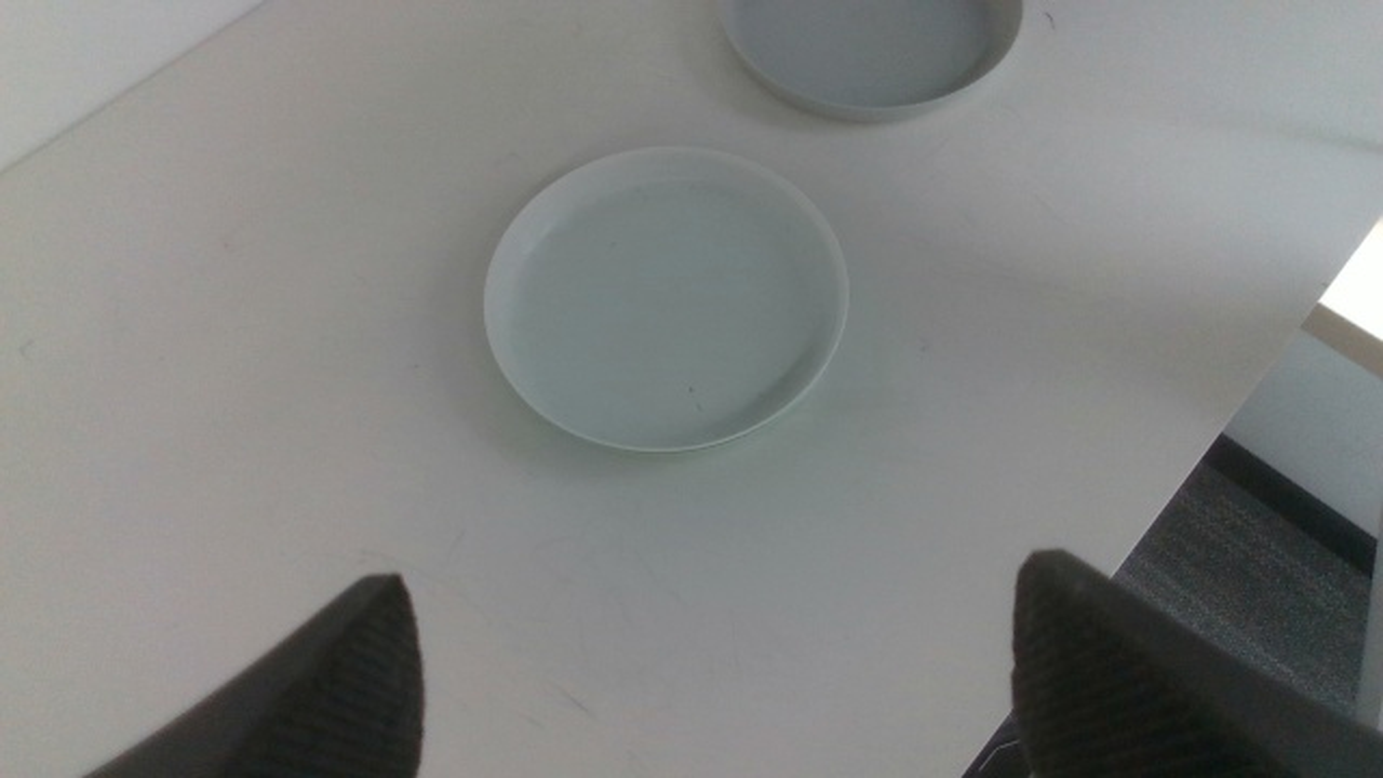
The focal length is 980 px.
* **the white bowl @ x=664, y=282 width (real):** 19 cm
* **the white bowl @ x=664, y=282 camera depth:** 54 cm
